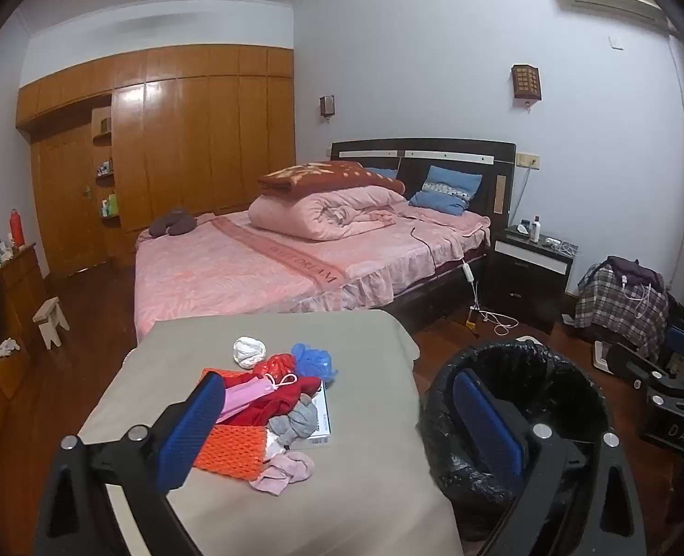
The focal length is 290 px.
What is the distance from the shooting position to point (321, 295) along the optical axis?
3.111ft

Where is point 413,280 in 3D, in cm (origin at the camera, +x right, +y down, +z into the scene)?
(32.0, 1.0, 124.9)

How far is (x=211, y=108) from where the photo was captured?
257.3 cm

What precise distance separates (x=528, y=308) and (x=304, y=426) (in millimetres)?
1530

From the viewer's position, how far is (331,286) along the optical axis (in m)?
0.967

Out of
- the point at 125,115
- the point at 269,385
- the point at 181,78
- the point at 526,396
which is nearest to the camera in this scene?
the point at 269,385

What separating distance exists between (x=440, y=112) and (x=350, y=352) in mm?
2047

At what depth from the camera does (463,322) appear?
145.6cm

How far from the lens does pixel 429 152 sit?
194.9 centimetres

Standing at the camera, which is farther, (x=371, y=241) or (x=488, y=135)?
(x=488, y=135)

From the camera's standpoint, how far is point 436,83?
173.3 cm

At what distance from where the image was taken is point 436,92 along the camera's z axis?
176.9cm

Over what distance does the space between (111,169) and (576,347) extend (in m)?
4.217

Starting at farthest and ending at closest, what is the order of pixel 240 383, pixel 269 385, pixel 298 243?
pixel 298 243
pixel 240 383
pixel 269 385

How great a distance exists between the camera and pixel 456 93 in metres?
1.645

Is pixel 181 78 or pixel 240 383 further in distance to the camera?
pixel 181 78

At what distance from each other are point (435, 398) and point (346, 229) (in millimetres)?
1069

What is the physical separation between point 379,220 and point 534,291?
95.6cm

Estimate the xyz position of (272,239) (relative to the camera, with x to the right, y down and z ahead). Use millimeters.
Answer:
(-340, -190, 1350)

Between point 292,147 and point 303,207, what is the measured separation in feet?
8.666

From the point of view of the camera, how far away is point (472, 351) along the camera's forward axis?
43.9cm

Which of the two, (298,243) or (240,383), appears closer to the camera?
(240,383)

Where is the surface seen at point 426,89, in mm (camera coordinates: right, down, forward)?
(670, -1502, 1817)
